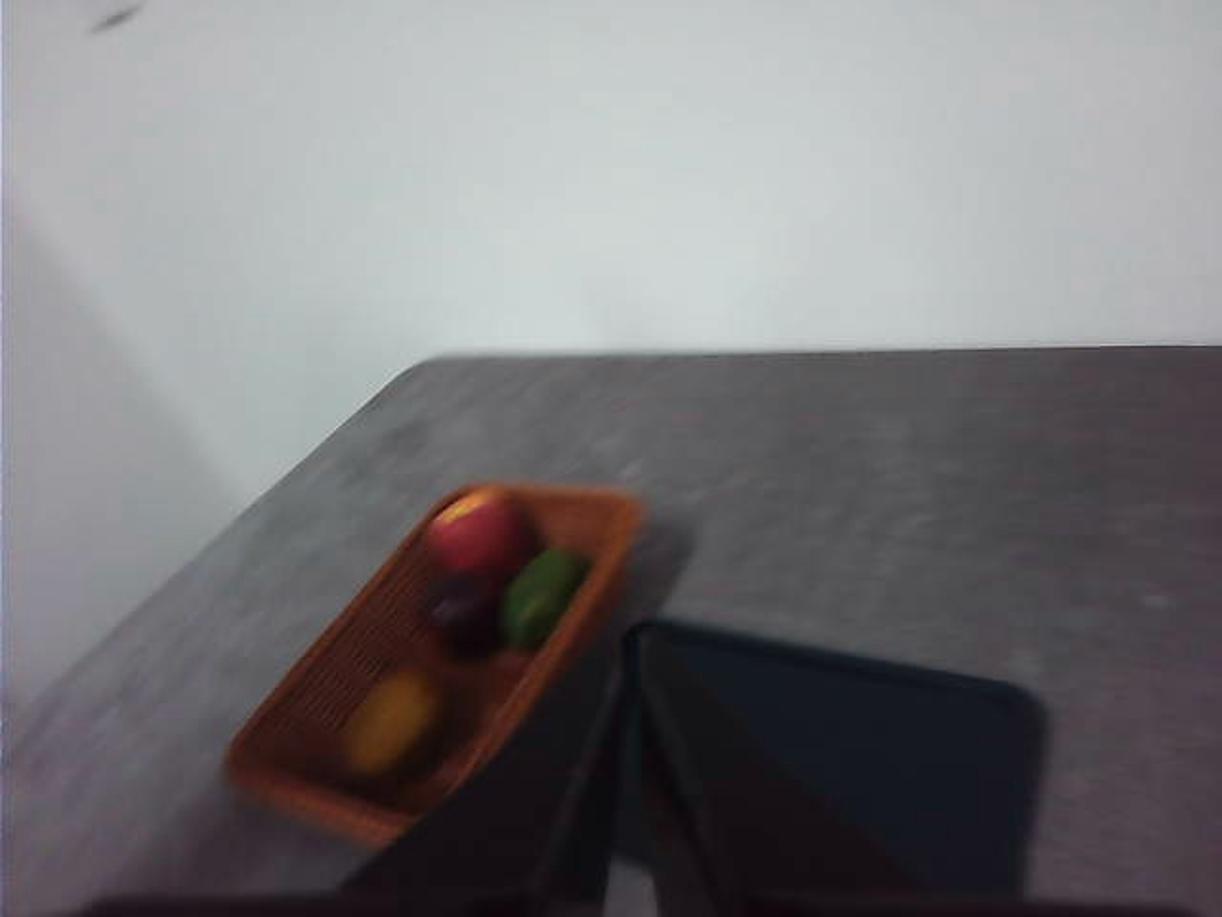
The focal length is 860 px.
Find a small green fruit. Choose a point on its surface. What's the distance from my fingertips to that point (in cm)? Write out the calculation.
Where the fingertips would meet: pixel (633, 662), depth ≈ 12.3 cm
Small green fruit: pixel (539, 598), depth ≈ 58.3 cm
Forward = object depth - fingertip depth = 58.3 - 12.3 = 46.0 cm
Right of the fingertips ≈ -6.0 cm
Down from the fingertips ≈ 6.7 cm
Straight-line distance = √(forward² + right² + down²) = √(46.0² + (-6.0)² + 6.7²) = 46.9 cm
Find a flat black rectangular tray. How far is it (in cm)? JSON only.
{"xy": [860, 747], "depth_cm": 48.9}
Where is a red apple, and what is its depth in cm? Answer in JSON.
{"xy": [480, 533], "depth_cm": 63.9}
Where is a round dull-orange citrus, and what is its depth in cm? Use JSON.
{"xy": [392, 719], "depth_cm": 53.9}
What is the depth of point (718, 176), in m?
0.777
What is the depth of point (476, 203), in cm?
91.3
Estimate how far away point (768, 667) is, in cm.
55.1
